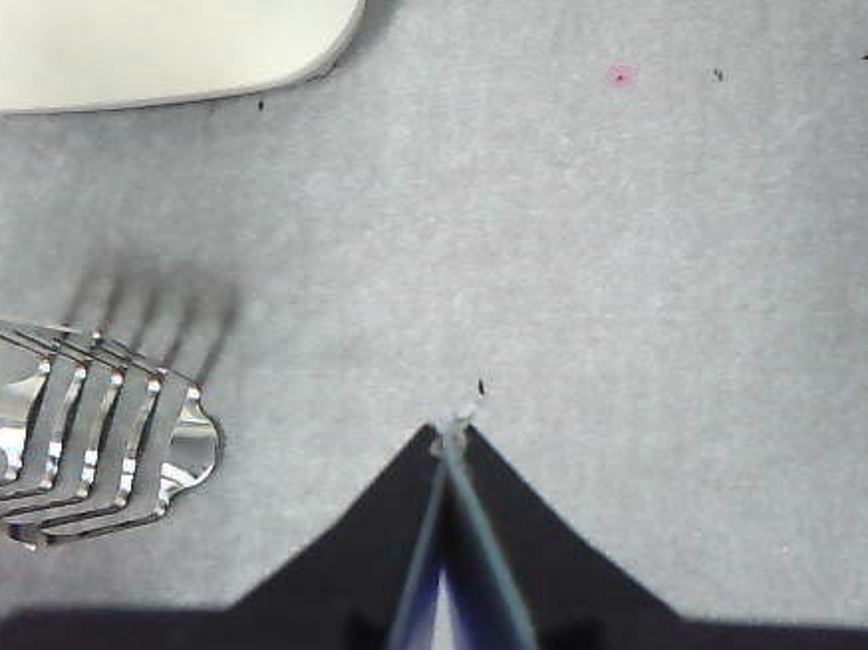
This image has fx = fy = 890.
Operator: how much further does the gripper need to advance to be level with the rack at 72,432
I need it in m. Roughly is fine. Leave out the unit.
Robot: 0.21
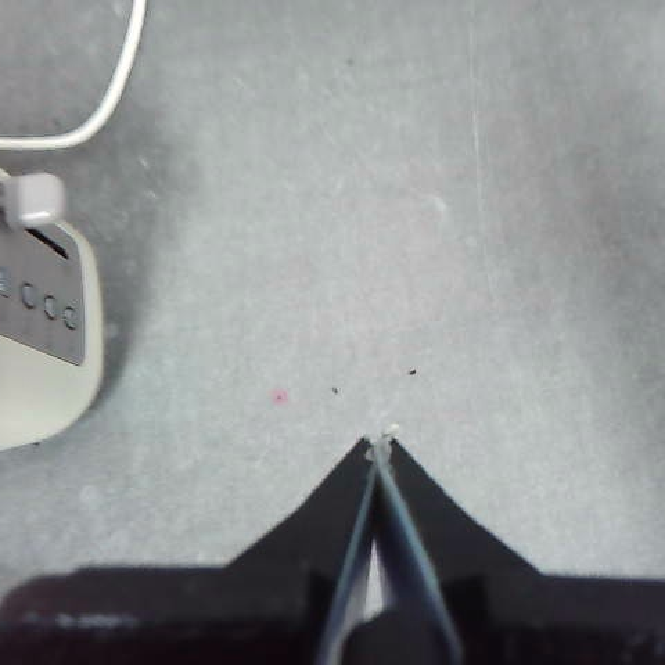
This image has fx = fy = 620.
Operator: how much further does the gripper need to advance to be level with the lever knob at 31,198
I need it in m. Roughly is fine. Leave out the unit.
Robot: 0.19
